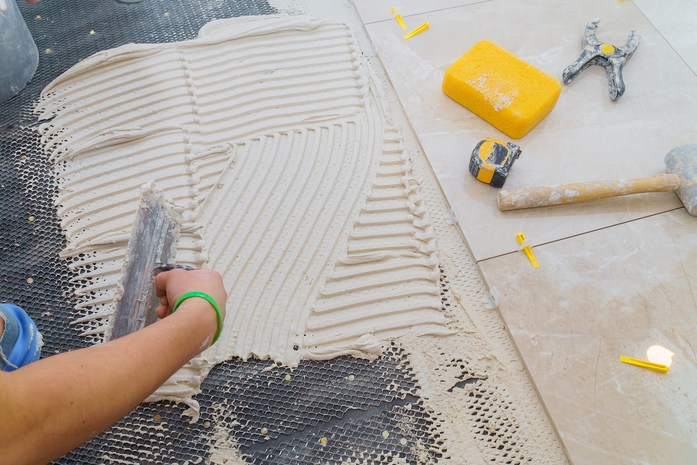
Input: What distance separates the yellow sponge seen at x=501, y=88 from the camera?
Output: The depth is 1269 millimeters.
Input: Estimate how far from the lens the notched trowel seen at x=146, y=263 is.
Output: It's roughly 1028 millimeters from the lens.
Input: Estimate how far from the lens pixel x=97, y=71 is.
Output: 1299 millimeters, roughly.
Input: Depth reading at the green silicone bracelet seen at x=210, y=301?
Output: About 887 millimeters from the camera.
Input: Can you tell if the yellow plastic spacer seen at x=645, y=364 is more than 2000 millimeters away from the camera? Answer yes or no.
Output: no
